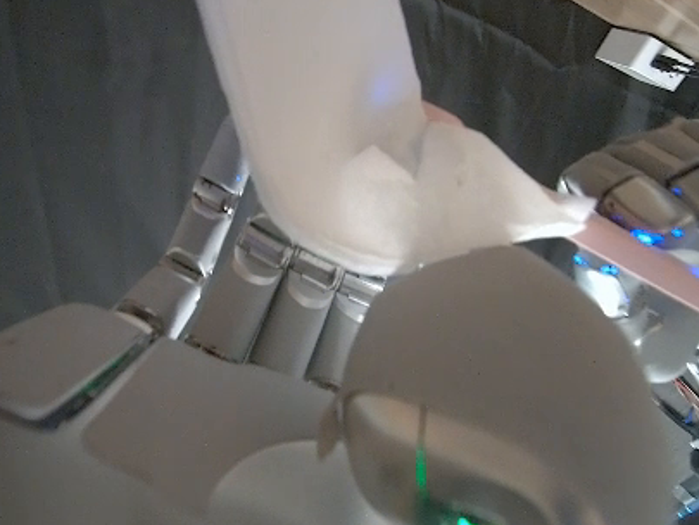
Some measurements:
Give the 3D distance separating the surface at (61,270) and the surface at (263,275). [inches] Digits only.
24.8
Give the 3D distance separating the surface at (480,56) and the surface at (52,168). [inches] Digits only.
25.3
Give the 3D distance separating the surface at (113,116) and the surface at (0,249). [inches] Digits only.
10.5
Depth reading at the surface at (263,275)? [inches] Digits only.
4.3
